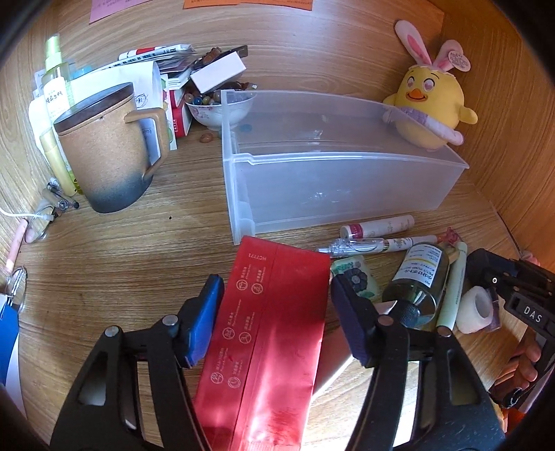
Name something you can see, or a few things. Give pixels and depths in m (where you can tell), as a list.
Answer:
- dark green bottle (419,281): 0.105 m
- lidded mug (104,149): 0.127 m
- clear plastic bin (333,163)
- red foil pouch (270,333): 0.092 m
- tape roll (478,305)

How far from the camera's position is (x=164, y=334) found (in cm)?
6.3

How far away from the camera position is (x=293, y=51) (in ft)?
0.912

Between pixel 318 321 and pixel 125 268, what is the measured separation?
152 millimetres

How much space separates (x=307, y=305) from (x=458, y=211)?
10.93 inches

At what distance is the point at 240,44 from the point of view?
0.831ft

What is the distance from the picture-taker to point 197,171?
22.7 cm

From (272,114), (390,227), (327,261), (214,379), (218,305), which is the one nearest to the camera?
(214,379)

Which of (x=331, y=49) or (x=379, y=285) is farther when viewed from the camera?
(x=331, y=49)

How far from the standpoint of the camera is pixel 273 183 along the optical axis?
0.129 meters

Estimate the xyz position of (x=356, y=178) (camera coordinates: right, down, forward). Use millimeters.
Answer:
(57, -33, 144)

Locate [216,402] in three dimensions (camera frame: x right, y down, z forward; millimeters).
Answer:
(-27, 80, 68)

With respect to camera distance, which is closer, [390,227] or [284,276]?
[284,276]

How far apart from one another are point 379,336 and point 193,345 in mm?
69

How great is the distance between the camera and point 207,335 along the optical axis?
0.082 meters

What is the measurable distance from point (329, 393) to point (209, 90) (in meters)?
0.348

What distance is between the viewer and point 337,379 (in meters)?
0.103

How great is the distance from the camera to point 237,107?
22.4 centimetres
